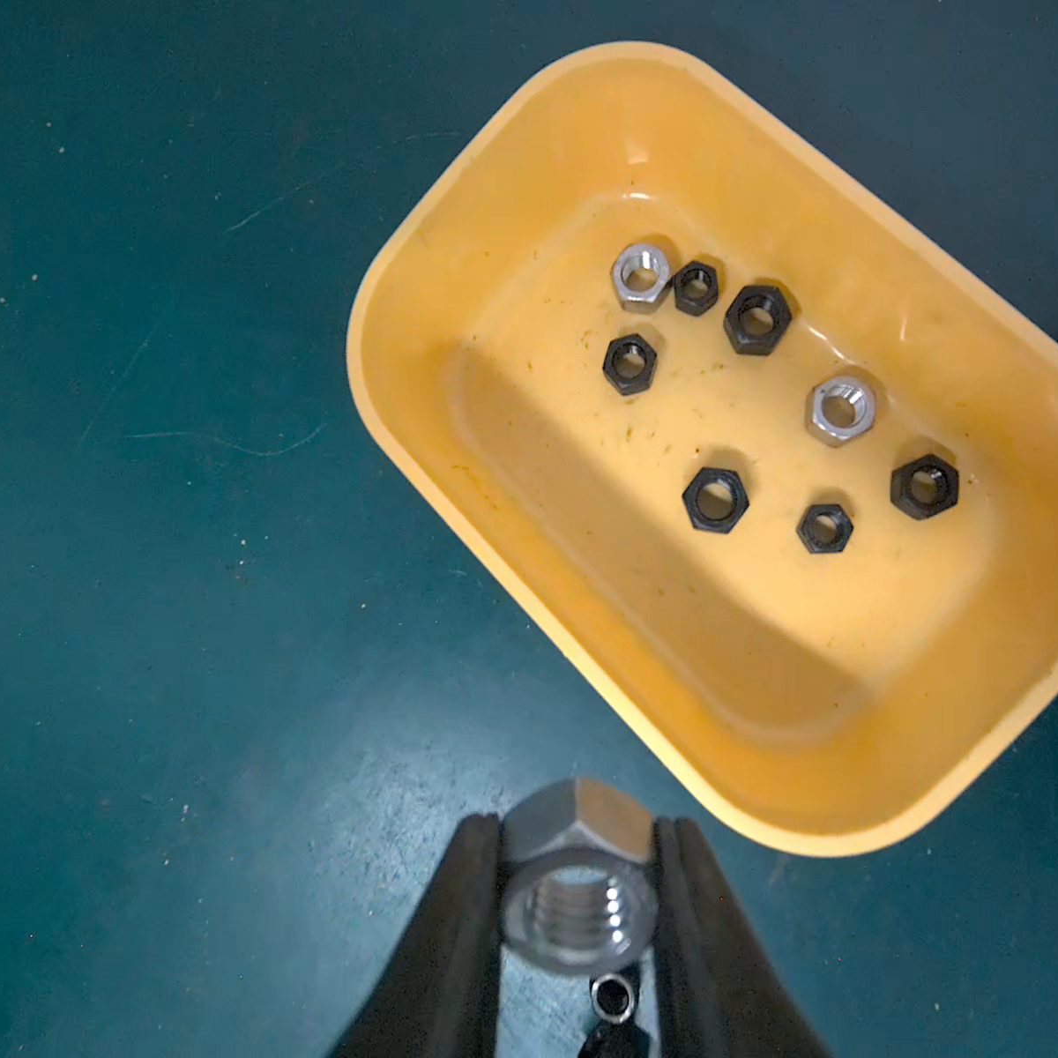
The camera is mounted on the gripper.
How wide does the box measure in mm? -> 164
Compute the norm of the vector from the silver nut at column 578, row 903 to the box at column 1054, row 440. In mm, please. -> 207
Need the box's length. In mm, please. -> 243
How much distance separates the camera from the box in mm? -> 195
